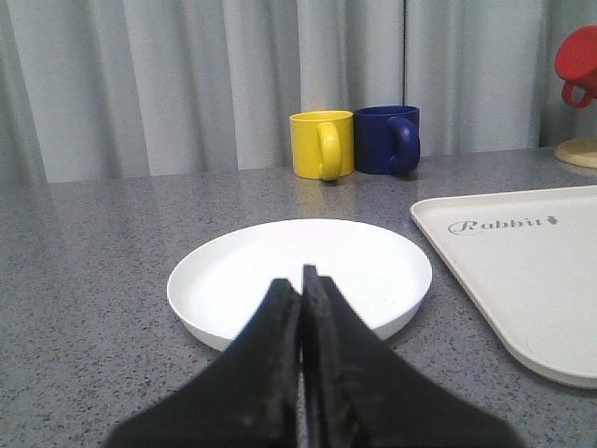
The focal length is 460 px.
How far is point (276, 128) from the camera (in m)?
0.704
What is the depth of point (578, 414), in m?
0.212
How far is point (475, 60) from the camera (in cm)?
67.1
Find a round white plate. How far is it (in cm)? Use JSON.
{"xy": [234, 280], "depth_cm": 36.0}
